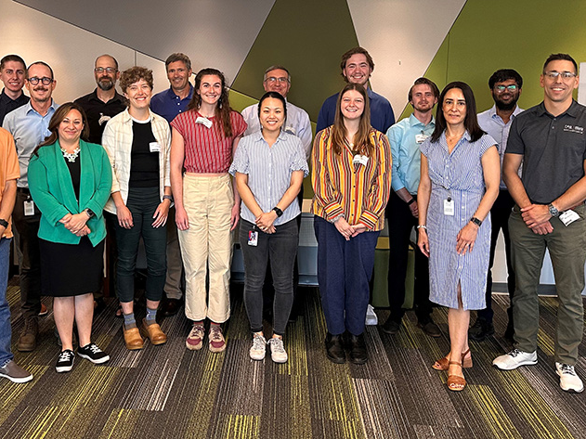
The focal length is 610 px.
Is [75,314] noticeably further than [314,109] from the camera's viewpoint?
No

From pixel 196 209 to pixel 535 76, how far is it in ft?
11.3

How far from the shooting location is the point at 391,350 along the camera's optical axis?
389cm

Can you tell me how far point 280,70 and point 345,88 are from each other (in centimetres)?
127

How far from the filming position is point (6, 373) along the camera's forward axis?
322 centimetres

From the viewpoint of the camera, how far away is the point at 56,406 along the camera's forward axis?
116 inches

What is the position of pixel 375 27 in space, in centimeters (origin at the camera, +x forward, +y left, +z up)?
(550, -74, 173)

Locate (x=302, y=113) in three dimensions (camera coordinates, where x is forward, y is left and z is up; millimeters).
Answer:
(4417, -65, 771)

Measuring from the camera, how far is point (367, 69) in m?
4.13

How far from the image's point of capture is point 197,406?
299cm

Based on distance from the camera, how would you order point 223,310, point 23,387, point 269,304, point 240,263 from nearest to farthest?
point 23,387, point 223,310, point 269,304, point 240,263

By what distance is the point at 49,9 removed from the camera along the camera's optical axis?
543cm

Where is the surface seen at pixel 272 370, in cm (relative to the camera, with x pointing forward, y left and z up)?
(348, 12, -87)

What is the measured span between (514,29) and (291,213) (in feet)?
10.3

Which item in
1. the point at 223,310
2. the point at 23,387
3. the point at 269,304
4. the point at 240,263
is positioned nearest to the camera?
the point at 23,387

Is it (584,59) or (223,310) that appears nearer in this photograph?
(223,310)

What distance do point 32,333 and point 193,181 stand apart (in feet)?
4.66

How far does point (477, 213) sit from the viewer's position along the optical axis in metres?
3.26

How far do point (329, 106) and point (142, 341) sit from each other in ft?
6.57

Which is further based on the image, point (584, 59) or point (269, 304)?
point (584, 59)

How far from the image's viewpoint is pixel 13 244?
5.00m

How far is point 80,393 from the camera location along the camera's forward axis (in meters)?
3.09

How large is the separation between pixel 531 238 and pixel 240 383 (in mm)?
1831
